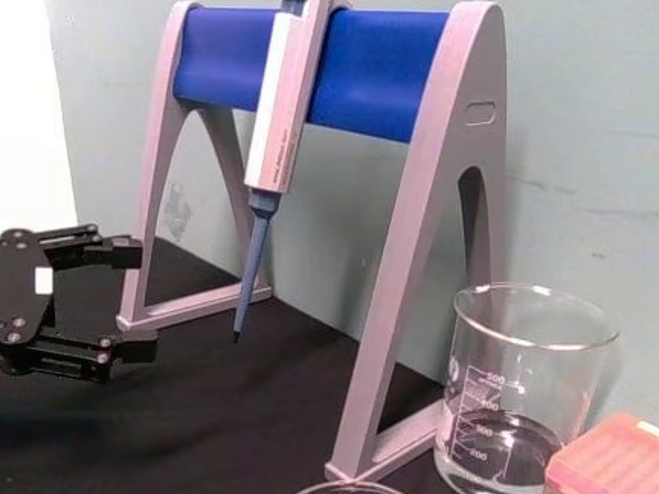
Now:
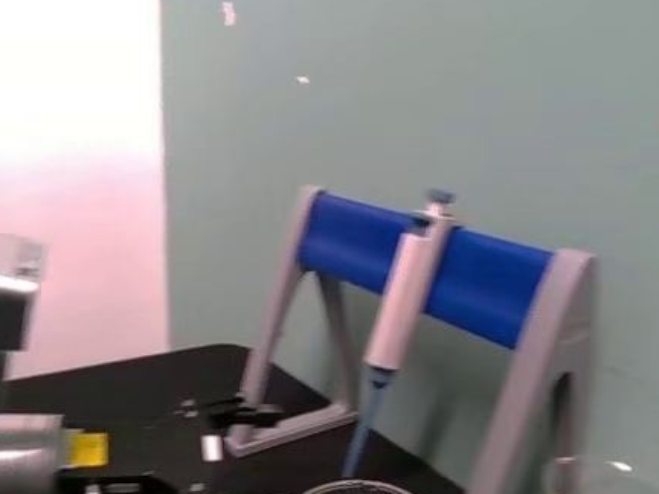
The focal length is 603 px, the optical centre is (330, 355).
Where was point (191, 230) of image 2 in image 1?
[84, 113]
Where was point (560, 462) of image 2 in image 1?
[476, 292]
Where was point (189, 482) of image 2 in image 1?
[12, 318]
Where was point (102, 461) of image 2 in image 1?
out of view
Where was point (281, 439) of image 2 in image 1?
[179, 317]
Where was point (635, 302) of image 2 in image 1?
[556, 94]
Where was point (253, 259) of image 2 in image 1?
hidden
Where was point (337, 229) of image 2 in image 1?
[213, 45]
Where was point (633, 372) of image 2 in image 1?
[557, 182]
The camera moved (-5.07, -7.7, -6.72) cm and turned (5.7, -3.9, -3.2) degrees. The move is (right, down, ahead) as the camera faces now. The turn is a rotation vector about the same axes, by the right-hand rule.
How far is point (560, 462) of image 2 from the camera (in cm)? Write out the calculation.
Match in image 1: (476, 292)
Lens distortion: small
With the camera's turn undone = (476, 292) rotated by (-5.7, 3.9, 3.2) degrees = (521, 361)
Parallax in y = 361 - 462 = -101 px
Pixels from centre = 361 - 355 = 6 px
Depth = (focal length × move down - pixels from centre × move ahead) / parallax = (603 × (-7.7) - 6 × (-6.72)) / (-101) = (-4643.1 - (-40.32)) / (-101) = -4602.78 / (-101) = 45.6 cm
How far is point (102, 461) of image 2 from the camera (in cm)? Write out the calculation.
Match in image 1: out of view, so can't triangulate
Depth ≈ 36.8 cm
